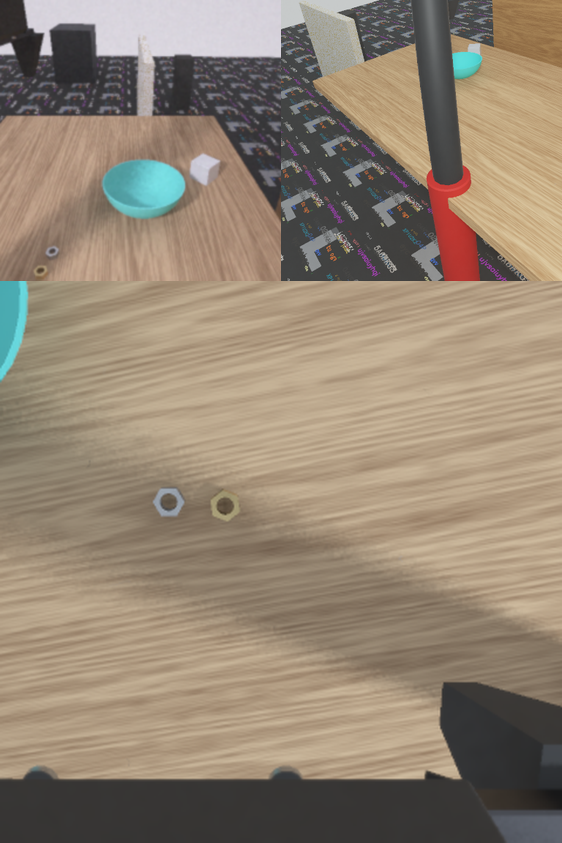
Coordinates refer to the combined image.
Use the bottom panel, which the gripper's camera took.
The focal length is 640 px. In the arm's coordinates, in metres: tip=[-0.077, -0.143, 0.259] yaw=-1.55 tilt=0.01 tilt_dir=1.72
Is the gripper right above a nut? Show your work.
Nut: at (225, 514)
Going straight down, the gripper lands at: (222, 510)
Offset right in the image ~ 0.002 m
Offset up in the image ~ -0.001 m
Image right, in the arm's axes = (cos(yaw), sin(yaw)) = (cos(-1.55), sin(-1.55)) = (0.021, -1.000)
Image up, in the arm's axes = (-sin(yaw), cos(yaw)) = (1.000, 0.021)
Move = offset right * image right + offset up * image up = 0.002 * (0.021, -1.000) + (-0.001) * (1.000, 0.021) = (-0.001, -0.002) m
New position = tip + move = (-0.077, -0.143) + (-0.001, -0.002) = (-0.078, -0.145) m
Length of the move = sqrt((-0.001)**2 + (-0.002)**2) = 0.002 m
Lined up (within 0.02 m)? 0.002 < 0.02, so yes
